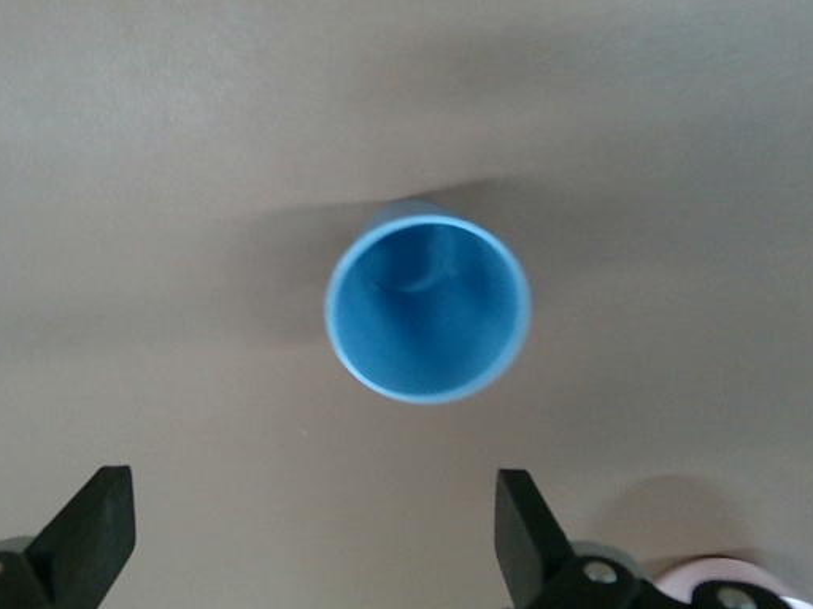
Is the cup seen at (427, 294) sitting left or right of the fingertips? right
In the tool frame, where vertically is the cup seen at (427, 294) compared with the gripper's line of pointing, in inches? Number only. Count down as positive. -1.3
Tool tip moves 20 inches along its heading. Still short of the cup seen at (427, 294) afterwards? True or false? False.
